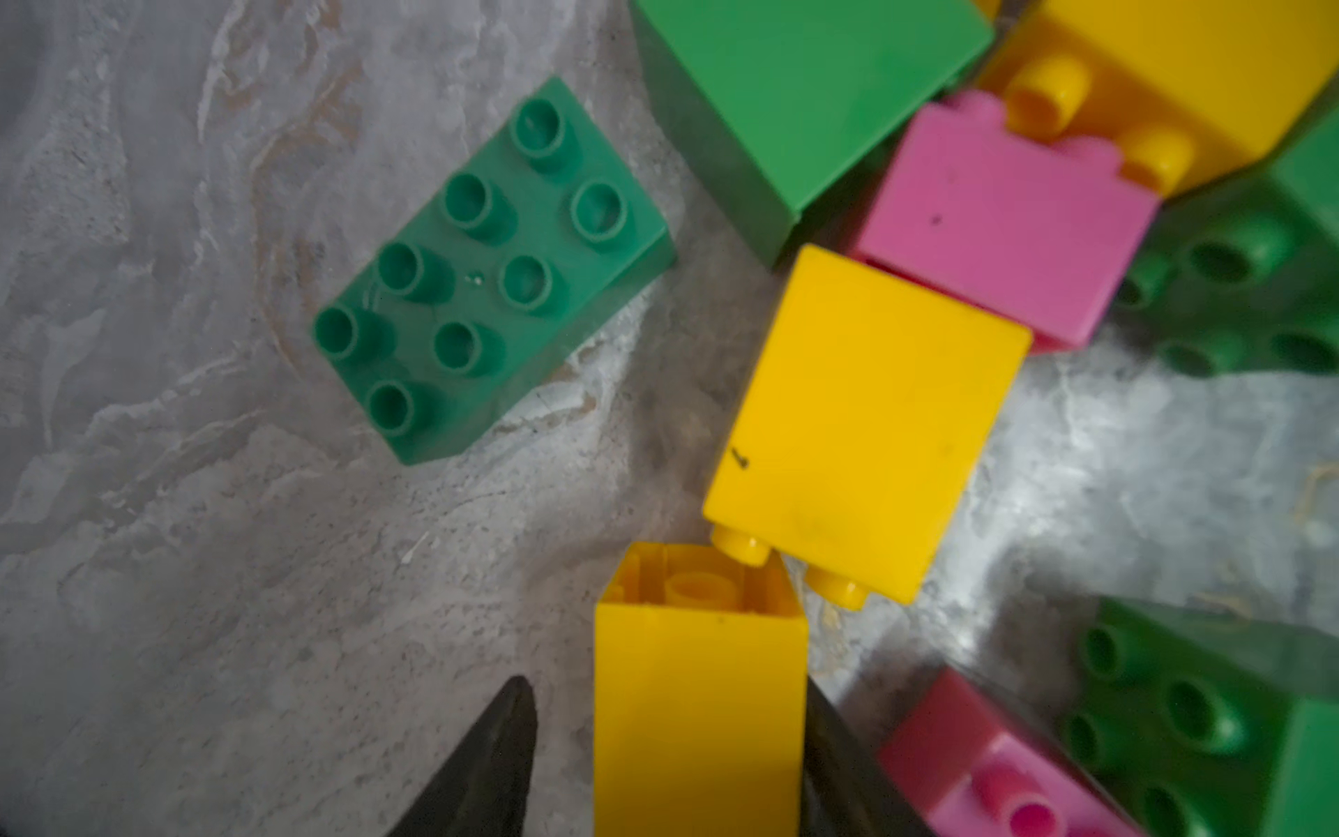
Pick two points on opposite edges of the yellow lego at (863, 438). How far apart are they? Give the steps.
Actual size: about 3.2 cm
Edges: (746, 392), (966, 480)
Apparent size = sqrt((966 - 746)^2 + (480 - 392)^2) = 237 px
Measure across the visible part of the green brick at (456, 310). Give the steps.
Actual size: about 6.2 cm
Edges: (358, 400), (621, 161)
Apparent size = sqrt((621 - 358)^2 + (400 - 161)^2) = 355 px
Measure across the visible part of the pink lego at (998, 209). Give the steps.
Actual size: about 3.2 cm
Edges: (895, 156), (1123, 274)
Apparent size = sqrt((1123 - 895)^2 + (274 - 156)^2) = 257 px
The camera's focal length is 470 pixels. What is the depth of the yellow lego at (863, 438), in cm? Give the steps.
Depth = focal length * actual size / apparent size = 470 * 3.2 / 237 = 6.3 cm
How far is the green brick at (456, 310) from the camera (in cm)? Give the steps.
Depth = focal length * actual size / apparent size = 470 * 6.2 / 355 = 8.2 cm
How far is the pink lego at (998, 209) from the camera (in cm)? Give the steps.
Depth = focal length * actual size / apparent size = 470 * 3.2 / 257 = 5.9 cm
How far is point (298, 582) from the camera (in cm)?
11.5
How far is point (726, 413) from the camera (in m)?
0.097
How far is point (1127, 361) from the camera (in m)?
0.087
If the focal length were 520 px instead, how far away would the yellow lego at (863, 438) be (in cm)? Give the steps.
Depth = focal length * actual size / apparent size = 520 * 3.2 / 237 = 7.0 cm
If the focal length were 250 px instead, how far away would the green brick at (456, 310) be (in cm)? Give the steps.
Depth = focal length * actual size / apparent size = 250 * 6.2 / 355 = 4.4 cm
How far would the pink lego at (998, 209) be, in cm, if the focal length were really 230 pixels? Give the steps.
Depth = focal length * actual size / apparent size = 230 * 3.2 / 257 = 2.9 cm
